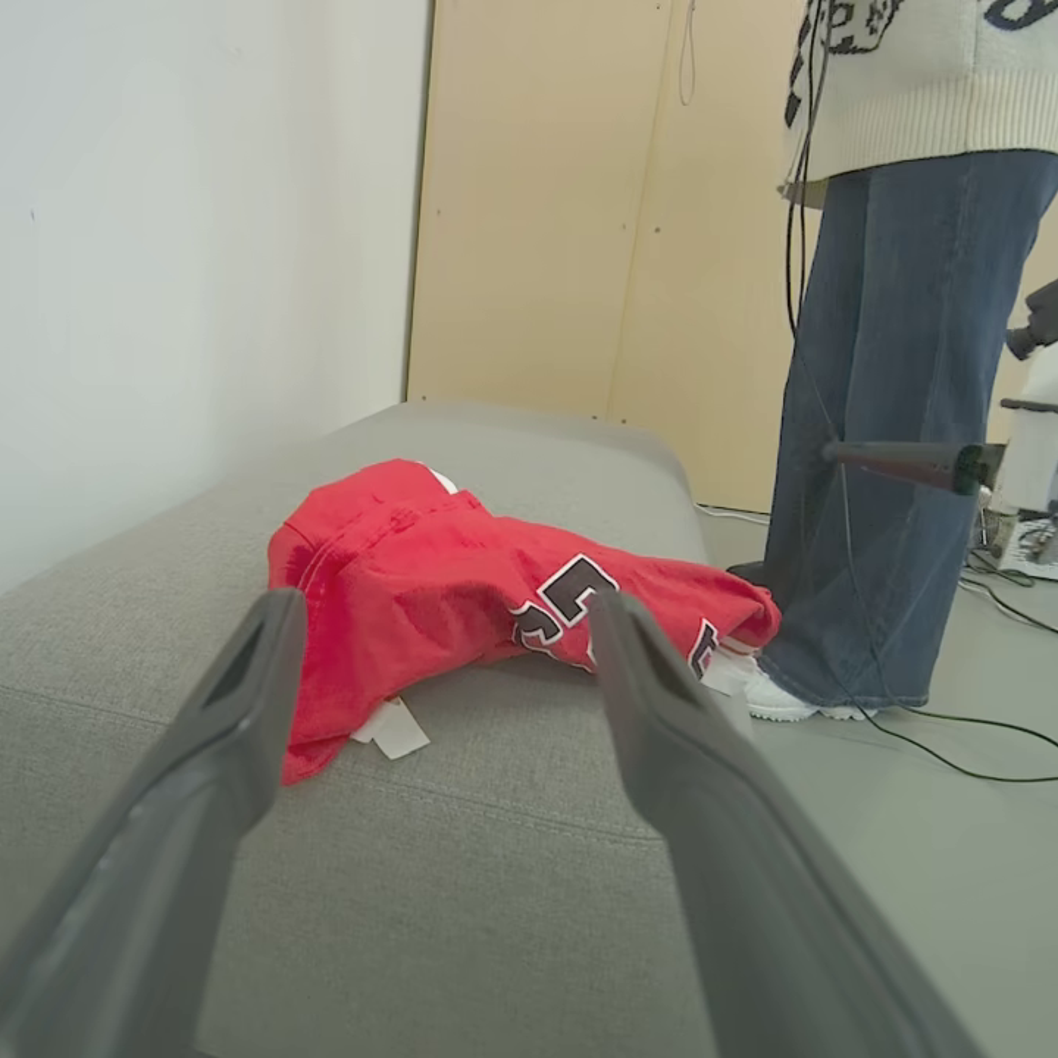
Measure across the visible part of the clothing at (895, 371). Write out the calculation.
Physical size ≈ 74.3 cm
Endpoints: (810, 702), (951, 158)
Size in pixels = √((951 - 810)² + (702 - 158)²) = 562 px
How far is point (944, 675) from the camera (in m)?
1.273
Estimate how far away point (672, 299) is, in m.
1.867
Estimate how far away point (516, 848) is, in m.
0.366
